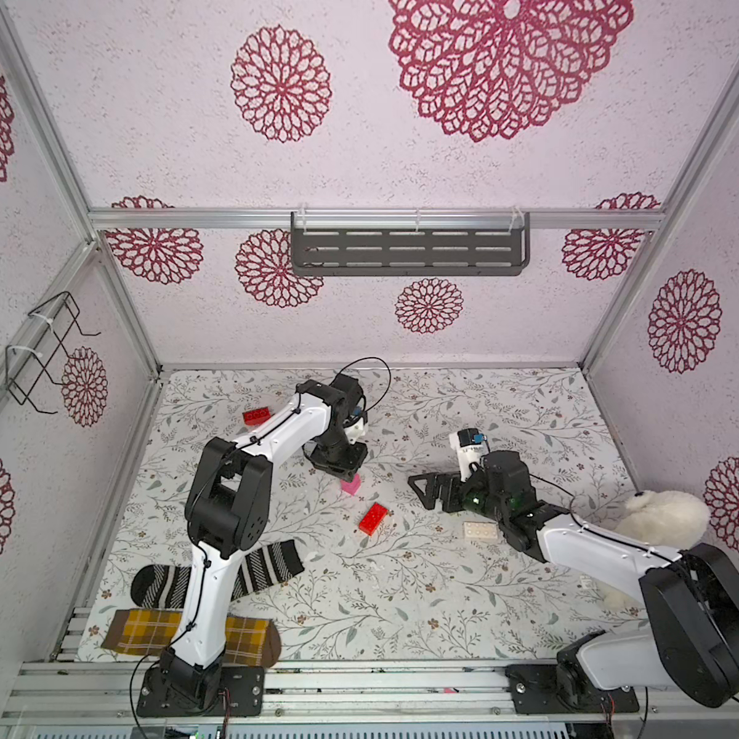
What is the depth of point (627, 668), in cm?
56.9
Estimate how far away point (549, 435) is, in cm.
109.7
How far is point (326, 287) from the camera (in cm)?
110.0
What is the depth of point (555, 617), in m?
0.833
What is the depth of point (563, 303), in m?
1.143
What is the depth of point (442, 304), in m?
1.150
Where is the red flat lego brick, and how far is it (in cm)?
(377, 514), 94.6 cm
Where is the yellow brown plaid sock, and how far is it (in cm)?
(252, 642), 80.4 cm
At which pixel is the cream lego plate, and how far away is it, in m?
(470, 529), 0.924 m
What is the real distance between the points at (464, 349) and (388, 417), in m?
0.314
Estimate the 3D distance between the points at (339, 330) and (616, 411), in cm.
74.5
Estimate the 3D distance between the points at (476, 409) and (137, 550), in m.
0.830
